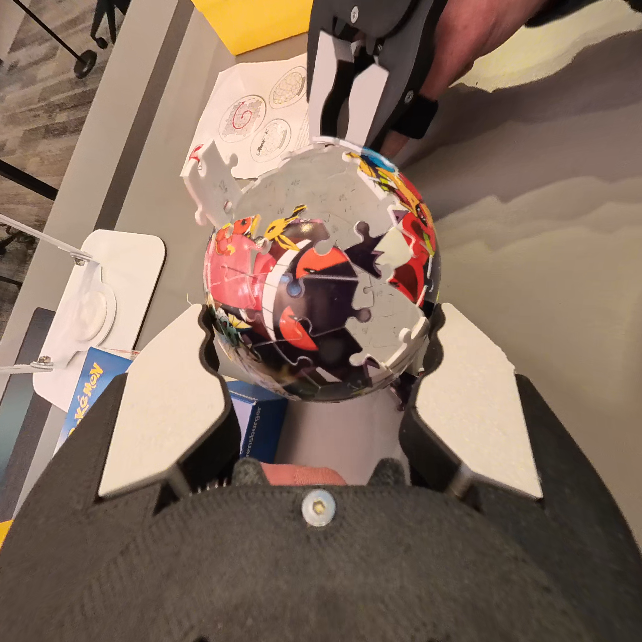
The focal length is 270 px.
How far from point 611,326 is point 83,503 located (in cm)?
24.5

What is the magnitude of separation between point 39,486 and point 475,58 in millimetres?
265

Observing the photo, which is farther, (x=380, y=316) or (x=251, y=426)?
(x=251, y=426)

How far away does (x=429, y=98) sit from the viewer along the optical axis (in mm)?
167

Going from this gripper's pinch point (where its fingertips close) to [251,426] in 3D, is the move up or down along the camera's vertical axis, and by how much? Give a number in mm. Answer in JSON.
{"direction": "down", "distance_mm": 81}

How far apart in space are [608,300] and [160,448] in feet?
0.774

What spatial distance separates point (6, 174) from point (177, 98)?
66.11 inches

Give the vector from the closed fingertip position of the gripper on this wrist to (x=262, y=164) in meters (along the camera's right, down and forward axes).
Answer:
(-0.062, -0.156, 0.143)

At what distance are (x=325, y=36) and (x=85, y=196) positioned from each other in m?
0.430

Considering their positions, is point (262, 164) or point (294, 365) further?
point (262, 164)

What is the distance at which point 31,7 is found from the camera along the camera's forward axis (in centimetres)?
301.0

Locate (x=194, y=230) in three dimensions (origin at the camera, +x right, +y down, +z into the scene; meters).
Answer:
(-0.143, -0.102, 0.306)

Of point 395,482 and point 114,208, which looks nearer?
point 395,482

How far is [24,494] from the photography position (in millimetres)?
319

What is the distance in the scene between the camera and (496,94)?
0.212 m

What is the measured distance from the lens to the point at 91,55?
83.51 inches

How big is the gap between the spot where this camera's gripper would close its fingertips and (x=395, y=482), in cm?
9.9

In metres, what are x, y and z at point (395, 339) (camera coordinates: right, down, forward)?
(0.028, 0.007, 0.102)

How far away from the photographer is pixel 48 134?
2.180 m

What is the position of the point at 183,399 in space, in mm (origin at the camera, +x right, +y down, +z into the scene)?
(-38, 22, 74)

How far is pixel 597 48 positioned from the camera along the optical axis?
7.56 inches

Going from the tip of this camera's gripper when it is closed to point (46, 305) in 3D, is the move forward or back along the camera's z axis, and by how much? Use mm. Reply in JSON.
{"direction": "forward", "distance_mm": 244}

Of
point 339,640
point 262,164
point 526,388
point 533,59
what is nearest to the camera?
point 339,640

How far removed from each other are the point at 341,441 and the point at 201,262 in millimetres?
230

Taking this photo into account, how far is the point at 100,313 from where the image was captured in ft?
1.050

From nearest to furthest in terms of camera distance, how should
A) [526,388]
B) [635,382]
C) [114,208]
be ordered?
[526,388], [635,382], [114,208]

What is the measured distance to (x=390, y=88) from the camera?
15.0 cm
